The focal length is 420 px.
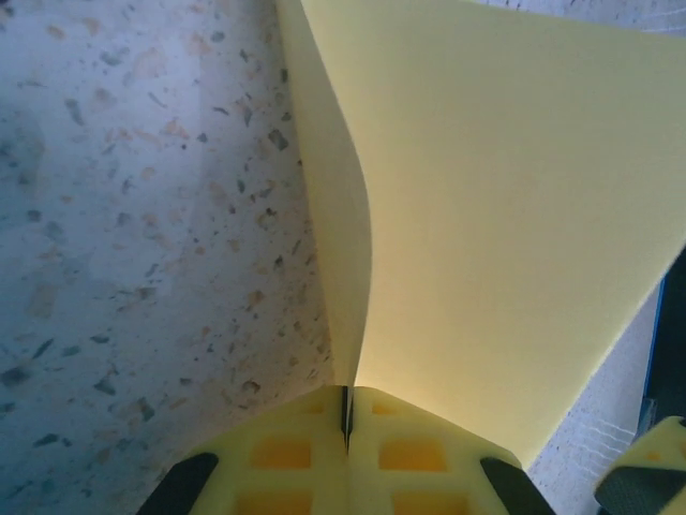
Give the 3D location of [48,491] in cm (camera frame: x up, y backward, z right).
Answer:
(-3.7, -6.5, -4.6)

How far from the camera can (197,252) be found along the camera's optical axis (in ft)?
0.25

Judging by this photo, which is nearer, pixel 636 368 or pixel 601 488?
pixel 601 488

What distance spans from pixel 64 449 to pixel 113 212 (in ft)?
0.12

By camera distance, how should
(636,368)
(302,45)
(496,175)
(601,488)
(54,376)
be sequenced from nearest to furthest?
1. (54,376)
2. (302,45)
3. (496,175)
4. (601,488)
5. (636,368)

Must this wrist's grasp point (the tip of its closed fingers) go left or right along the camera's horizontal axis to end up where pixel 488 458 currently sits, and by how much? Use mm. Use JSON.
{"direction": "right", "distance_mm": 20}

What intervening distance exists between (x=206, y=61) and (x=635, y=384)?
52.3cm

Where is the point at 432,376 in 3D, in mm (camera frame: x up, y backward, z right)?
(-33, -116, 25)

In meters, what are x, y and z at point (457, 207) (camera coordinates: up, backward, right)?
(0.012, -0.105, 0.029)

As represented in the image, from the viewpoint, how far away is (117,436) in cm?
7.1

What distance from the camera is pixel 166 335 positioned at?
0.244ft

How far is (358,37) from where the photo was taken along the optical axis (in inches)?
3.49

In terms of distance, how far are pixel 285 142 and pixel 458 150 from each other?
0.139 ft

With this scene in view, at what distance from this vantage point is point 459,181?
0.10 m

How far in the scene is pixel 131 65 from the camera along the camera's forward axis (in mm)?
64

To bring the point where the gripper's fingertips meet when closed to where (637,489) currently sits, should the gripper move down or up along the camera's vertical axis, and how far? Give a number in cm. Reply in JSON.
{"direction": "down", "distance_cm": 3.9}

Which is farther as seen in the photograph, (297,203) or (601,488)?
(601,488)

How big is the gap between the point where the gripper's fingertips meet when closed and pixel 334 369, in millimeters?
13

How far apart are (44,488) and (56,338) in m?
0.02

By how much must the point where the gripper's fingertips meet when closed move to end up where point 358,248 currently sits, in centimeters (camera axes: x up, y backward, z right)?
(3.6, -0.6, 0.2)

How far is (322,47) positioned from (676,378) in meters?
0.60

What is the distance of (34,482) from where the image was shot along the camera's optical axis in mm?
63

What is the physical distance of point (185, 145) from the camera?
72 millimetres

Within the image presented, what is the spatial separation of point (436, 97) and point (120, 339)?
82 millimetres

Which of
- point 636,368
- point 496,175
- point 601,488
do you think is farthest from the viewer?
point 636,368

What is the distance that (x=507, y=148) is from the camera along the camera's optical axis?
0.10 meters

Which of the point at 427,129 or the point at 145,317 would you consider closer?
the point at 145,317
